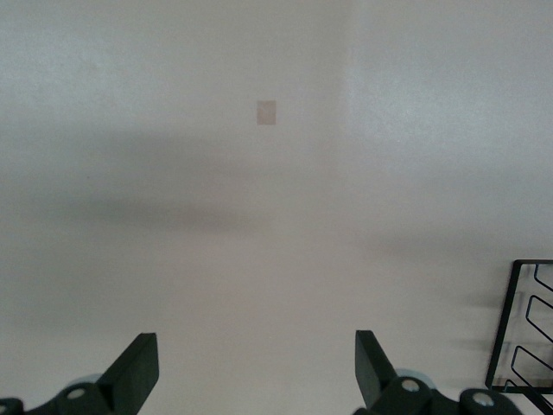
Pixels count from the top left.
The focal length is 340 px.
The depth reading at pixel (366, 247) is 48 cm.
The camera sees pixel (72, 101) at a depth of 42 cm.
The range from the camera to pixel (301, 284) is 49 cm.
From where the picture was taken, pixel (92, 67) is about 41 cm away.
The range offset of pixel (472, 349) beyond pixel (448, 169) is 8 cm.
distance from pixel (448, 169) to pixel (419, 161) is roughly 4 cm
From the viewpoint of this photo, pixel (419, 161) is 45 cm away.
